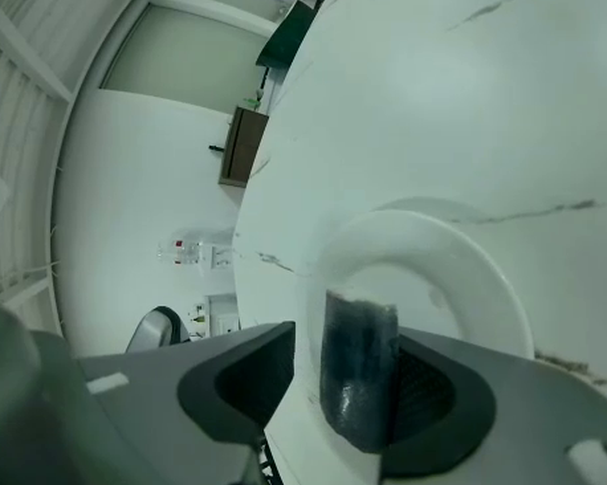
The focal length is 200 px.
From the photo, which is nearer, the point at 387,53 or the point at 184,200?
the point at 387,53

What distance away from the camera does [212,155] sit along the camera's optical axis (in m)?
2.354

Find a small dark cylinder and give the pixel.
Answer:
(355, 369)

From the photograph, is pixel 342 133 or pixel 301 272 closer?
pixel 342 133

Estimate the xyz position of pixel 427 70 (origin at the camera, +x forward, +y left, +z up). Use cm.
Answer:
(8.9, -7.7, 11.4)

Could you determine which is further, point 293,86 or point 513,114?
point 293,86

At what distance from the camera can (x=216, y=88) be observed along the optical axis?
2.325 meters

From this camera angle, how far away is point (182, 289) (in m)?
2.438

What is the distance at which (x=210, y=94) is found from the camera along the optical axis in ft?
7.583

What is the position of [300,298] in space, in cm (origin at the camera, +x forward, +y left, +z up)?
(22.1, 0.4, -6.2)

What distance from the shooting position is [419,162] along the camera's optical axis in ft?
0.325

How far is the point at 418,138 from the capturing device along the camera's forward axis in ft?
0.325

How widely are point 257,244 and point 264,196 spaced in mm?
91

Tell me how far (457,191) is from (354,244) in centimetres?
7.3

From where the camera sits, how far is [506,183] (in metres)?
0.058

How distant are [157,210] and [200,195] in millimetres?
555

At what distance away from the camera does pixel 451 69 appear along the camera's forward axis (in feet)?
0.244

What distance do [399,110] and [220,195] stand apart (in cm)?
267.6
